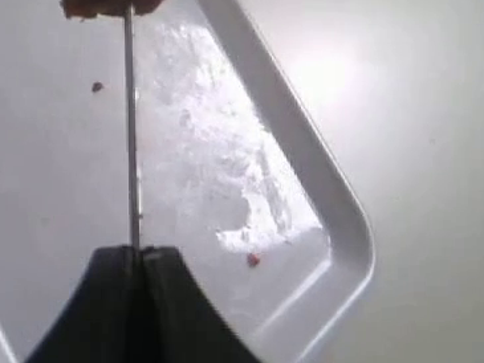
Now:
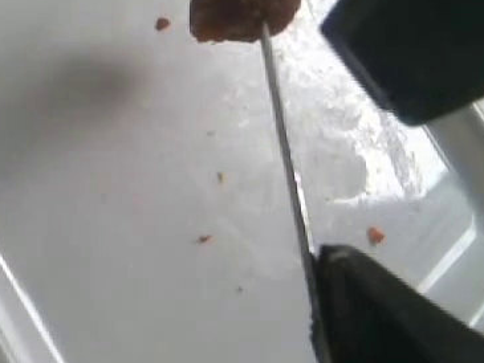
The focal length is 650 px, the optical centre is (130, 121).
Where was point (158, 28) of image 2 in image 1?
[94, 90]
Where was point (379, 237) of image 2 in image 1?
[256, 261]
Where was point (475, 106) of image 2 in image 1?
[334, 163]
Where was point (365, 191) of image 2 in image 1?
[246, 225]
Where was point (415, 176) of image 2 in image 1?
[287, 216]
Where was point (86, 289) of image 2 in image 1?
[32, 289]
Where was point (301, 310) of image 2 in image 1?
hidden
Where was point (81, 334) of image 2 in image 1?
[27, 322]
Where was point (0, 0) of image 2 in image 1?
out of view
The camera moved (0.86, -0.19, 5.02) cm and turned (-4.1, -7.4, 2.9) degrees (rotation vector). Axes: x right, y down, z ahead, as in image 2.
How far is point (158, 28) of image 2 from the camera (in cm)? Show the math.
Same point in image 1: (94, 90)
Lens distortion: small
With the camera's turn undone = (94, 90) rotated by (4.1, 7.4, -2.9) degrees = (175, 43)
Shift in x = 175 - 158 = 17 px
Pixels from centre = 175 - 130 = 45 px
Depth = (focal length * move right - pixels from centre * move ahead) / shift = (650 * 0.86 - 45 * 5.02) / 17 = (559 - 225.9) / 17 = 333.1 / 17 = 19.6 cm
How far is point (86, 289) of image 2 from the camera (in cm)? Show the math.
Same point in image 1: (32, 289)
Lens distortion: small
With the camera's turn undone = (32, 289) rotated by (4.1, 7.4, -2.9) degrees = (125, 241)
Shift in y = 241 - 289 = -48 px
Pixels from centre = 241 - 121 = 120 px
Depth = (focal length * move down - pixels from centre * move ahead) / shift = (650 * (-0.19) - 120 * 5.02) / (-48) = (-123.5 - 602.4) / (-48) = -725.9 / (-48) = 15.1 cm
